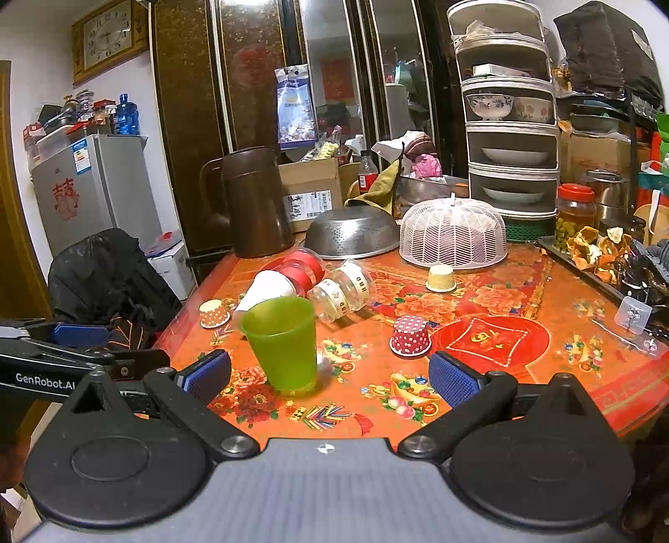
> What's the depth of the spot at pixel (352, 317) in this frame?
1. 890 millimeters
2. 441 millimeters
2
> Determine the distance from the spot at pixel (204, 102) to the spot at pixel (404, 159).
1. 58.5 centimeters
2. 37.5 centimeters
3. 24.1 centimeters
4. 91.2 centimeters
4
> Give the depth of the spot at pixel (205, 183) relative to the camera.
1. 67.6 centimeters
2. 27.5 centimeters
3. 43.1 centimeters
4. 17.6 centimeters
1
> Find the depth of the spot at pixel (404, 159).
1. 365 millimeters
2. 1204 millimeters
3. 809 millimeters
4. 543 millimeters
3
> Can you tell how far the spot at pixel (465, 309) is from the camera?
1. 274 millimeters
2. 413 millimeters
2
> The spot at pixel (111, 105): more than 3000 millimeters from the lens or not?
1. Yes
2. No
2
